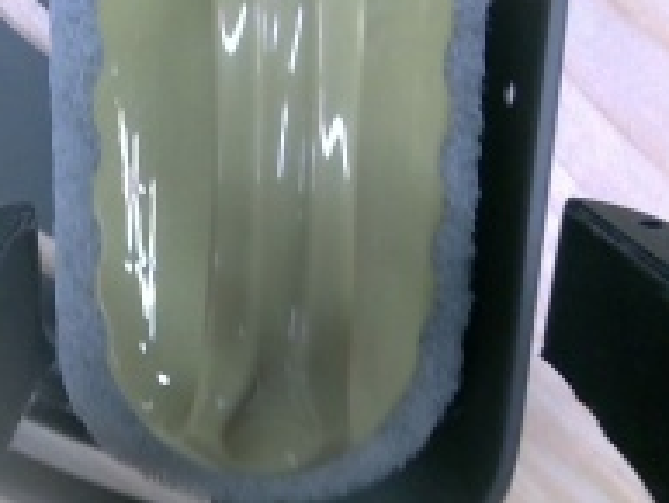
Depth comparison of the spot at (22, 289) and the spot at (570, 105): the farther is the spot at (570, 105).
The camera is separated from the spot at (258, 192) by 119 millimeters.
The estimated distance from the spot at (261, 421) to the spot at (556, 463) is 87 millimeters.
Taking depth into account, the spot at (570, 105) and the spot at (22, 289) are 126 millimeters apart.
